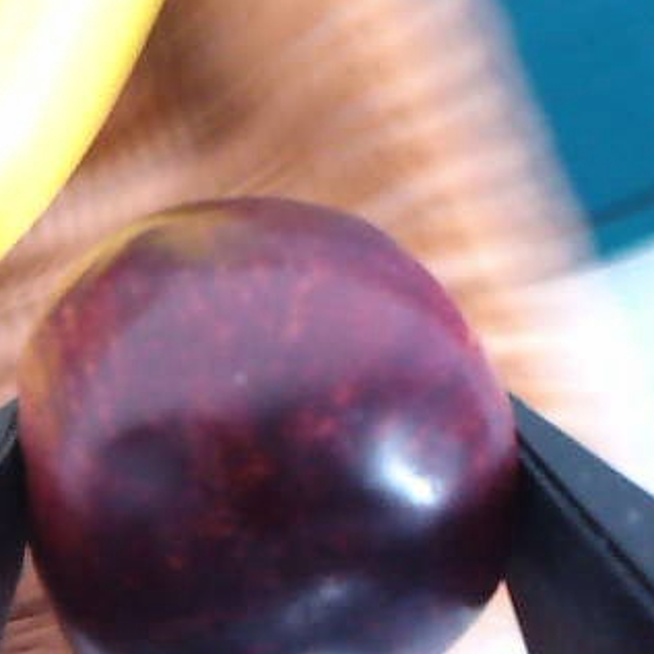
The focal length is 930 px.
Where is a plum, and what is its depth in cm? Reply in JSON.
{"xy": [269, 421], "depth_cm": 9.2}
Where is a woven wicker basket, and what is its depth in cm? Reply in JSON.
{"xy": [327, 64], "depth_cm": 21.3}
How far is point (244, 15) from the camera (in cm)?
23.3
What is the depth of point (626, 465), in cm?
26.3
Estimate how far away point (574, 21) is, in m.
0.27
